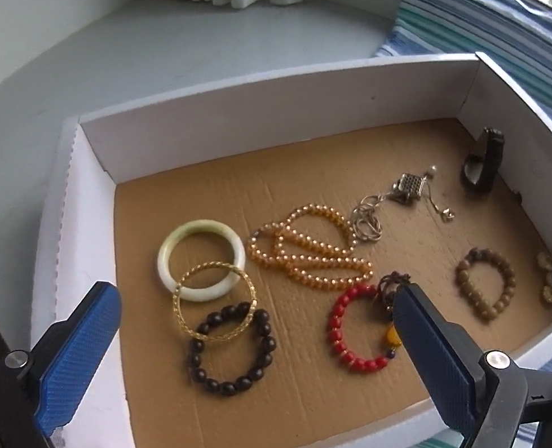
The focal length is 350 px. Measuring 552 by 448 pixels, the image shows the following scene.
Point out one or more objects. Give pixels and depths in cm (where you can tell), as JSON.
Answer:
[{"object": "small metal charm", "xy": [410, 187], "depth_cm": 33.7}, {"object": "amber bead strand", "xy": [308, 247]}, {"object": "thin gold bangle", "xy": [213, 300]}, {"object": "red bead bracelet", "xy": [350, 337]}, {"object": "dark bead bracelet", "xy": [230, 351]}, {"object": "smooth pale-green bangle", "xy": [201, 261]}]

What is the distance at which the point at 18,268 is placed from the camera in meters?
0.299

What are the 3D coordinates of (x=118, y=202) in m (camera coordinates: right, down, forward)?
(-0.168, -0.021, 0.344)

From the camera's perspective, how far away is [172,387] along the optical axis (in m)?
0.247

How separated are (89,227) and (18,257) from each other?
13.8cm

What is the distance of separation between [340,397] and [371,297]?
3.51 inches

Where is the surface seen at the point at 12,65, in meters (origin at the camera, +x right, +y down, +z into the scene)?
(-0.547, -0.317, 0.513)

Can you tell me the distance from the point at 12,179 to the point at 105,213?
7.84 inches

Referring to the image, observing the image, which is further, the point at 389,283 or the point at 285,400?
the point at 389,283

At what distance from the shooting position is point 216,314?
274 mm

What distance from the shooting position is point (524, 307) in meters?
0.274

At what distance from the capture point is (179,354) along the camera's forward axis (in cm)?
26.2

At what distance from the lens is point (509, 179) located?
1.141 ft

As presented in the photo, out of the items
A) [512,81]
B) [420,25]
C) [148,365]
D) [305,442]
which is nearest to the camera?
[305,442]

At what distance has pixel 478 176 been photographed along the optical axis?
353 millimetres

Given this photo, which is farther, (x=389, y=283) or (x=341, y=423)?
(x=389, y=283)

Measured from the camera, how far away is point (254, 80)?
300 millimetres

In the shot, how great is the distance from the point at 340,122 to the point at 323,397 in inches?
11.21
